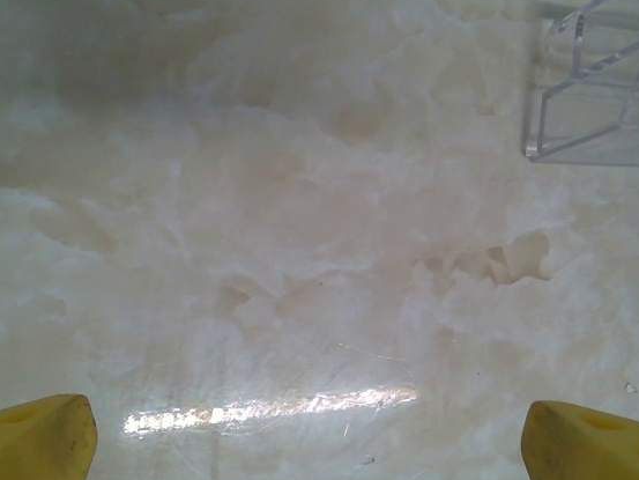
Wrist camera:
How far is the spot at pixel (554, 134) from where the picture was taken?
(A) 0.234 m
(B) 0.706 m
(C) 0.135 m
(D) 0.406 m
A
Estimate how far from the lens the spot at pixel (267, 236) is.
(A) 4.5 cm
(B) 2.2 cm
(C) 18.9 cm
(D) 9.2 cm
C
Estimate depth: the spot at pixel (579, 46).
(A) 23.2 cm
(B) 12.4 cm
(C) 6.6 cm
A
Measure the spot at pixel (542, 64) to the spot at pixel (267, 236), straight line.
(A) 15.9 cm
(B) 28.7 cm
A
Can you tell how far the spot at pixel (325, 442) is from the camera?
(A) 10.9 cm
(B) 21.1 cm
B
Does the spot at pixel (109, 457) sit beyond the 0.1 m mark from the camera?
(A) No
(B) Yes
B
